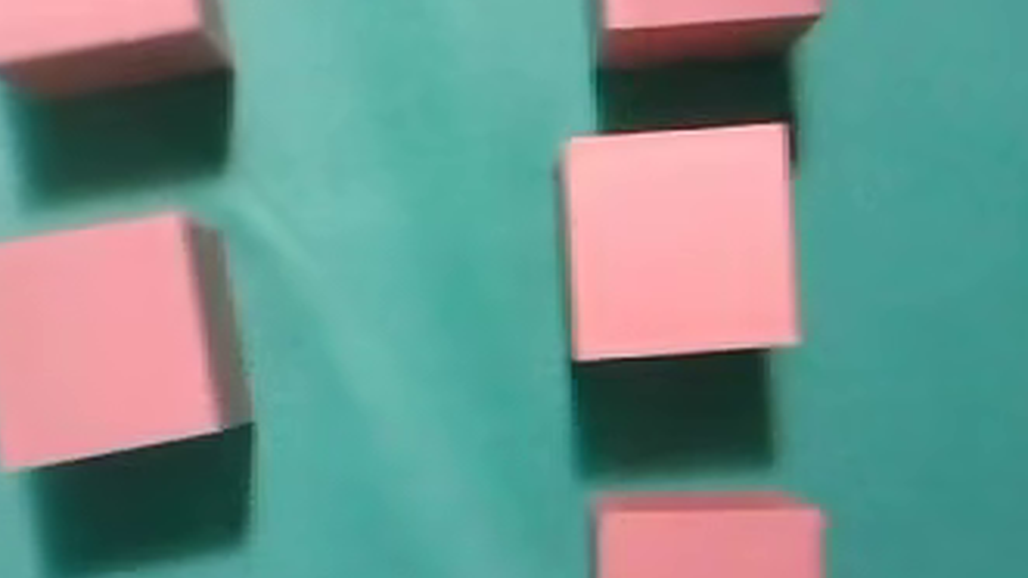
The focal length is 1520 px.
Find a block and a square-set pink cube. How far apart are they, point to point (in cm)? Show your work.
Block: pixel (678, 215), depth: about 20.4 cm
Square-set pink cube: pixel (104, 324), depth: about 20.2 cm
Gap in the image plane: about 7.8 cm
Depth gap = 20.4 - 20.2 = 0.2 cm
Straight-line distance = sqrt(gap in the image plane^2 + depth gap^2) = sqrt(7.8^2 + 0.2^2) = 7.8 cm
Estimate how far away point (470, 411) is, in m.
0.23
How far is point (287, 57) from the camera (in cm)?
23.2
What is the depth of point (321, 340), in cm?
23.2
